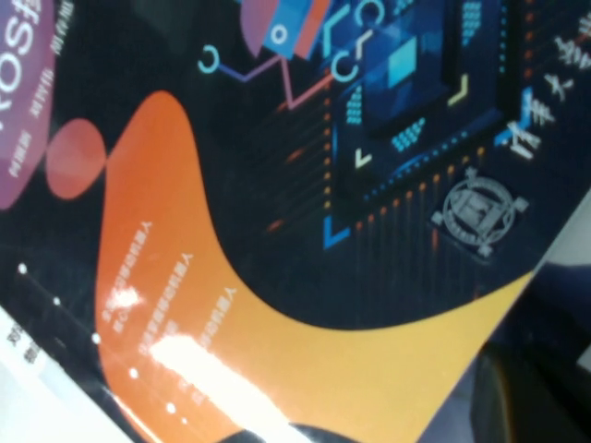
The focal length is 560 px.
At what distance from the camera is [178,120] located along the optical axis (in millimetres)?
149

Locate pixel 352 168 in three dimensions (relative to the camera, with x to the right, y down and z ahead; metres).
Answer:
(0.013, -0.015, 0.127)

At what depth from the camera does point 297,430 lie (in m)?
0.143

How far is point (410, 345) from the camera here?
126mm

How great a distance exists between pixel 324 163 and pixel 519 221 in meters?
0.044

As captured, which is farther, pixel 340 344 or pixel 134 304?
pixel 134 304

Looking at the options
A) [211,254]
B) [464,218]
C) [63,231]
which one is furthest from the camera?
[63,231]

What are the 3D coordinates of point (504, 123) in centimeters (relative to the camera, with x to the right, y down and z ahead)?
(4.2, -2.2, 11.2)

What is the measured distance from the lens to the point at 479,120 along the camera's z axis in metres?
0.114

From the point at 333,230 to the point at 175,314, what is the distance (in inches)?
2.23

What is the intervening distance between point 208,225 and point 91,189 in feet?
0.144

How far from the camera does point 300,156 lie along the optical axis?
5.23 inches

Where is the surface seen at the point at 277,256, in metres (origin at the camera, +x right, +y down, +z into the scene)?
(-0.004, 0.006, 0.139)

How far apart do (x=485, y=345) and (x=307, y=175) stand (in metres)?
0.054

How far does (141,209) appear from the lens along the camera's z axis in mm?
160

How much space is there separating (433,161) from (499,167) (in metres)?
0.013

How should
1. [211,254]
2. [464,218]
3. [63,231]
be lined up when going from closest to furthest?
[464,218] → [211,254] → [63,231]

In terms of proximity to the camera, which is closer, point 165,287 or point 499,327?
point 499,327

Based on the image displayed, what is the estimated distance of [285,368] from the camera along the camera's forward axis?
143mm

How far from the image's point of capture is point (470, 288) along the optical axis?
0.119 m

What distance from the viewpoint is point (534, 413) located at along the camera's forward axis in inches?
3.38

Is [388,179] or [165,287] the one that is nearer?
[388,179]

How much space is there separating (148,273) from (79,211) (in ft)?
0.103
